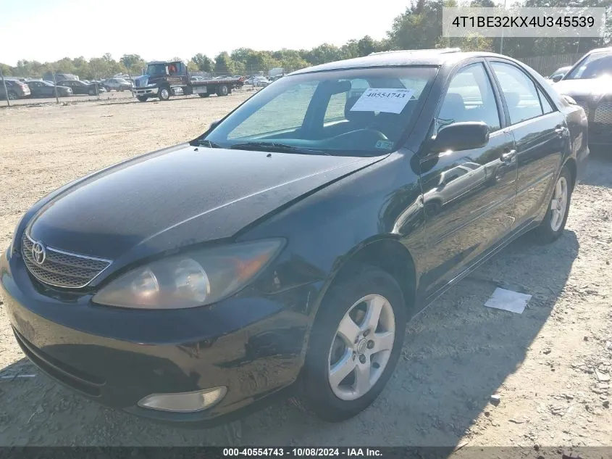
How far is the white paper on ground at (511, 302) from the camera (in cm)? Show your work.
Endpoints: (490, 296), (527, 305)
Actual size ≈ 27.0 cm
Size in the image = √((527 − 490)² + (305 − 296)²) = 38 px
Focal length ≈ 480 px
Depth = focal length × actual size / size in the image = 480 × 27.0 / 38 = 341.1 cm
